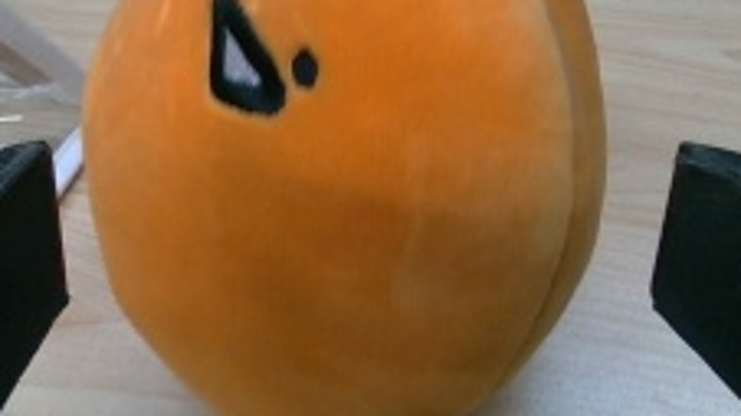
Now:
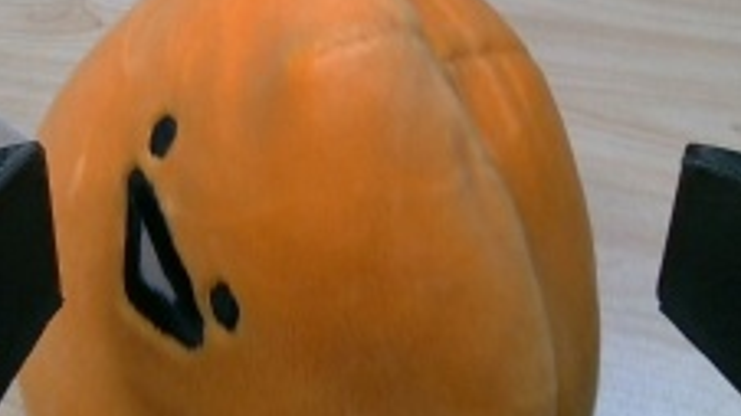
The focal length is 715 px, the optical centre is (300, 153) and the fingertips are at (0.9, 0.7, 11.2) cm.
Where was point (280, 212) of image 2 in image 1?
out of view
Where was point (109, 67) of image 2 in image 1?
out of view
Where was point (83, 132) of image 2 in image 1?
out of view
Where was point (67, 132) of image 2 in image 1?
out of view
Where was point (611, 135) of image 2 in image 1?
[614, 63]
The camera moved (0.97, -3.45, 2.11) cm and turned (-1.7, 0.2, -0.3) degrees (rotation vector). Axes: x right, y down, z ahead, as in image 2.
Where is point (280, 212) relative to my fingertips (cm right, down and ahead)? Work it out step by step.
Same point in image 1: out of view, so can't triangulate
Depth by eye ~ 8.5 cm
Right of the camera = (x - centre x) * depth / focal length = (280 - 300) * 8.5 / 715 = -0.2 cm
Down from the camera = (y - centre y) * depth / focal length = (212 - 153) * 8.5 / 715 = 0.7 cm
Offset = (right, down, depth) - fingertips = (-0.2, 0.7, 8.5) - (0.9, 0.7, 11.2) = (-1.1, 0.0, -2.7) cm
Would closing now pinch that exact spot? maybe
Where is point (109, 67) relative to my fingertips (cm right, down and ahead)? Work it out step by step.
Same point in image 1: out of view, so can't triangulate
Depth by eye ~ 11.8 cm
Right of the camera = (x - centre x) * depth / focal length = (109 - 300) * 11.8 / 715 = -3.2 cm
Down from the camera = (y - centre y) * depth / focal length = (67 - 153) * 11.8 / 715 = -1.4 cm
Offset = (right, down, depth) - fingertips = (-3.2, -1.4, 11.8) - (0.9, 0.7, 11.2) = (-4.1, -2.1, 0.6) cm
Would closing now pinch that exact spot? maybe
